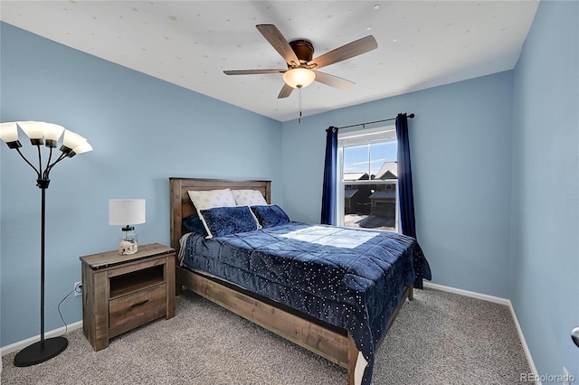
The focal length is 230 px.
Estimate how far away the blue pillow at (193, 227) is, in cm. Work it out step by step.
Edges: (194, 214), (204, 237)
Actual size ≈ 30.5 cm
Apparent size = √((204 − 194)² + (237 − 214)²) = 25 px
Distance = focal length × actual size ÷ apparent size = 230 × 30.5 ÷ 25 = 280.6 cm
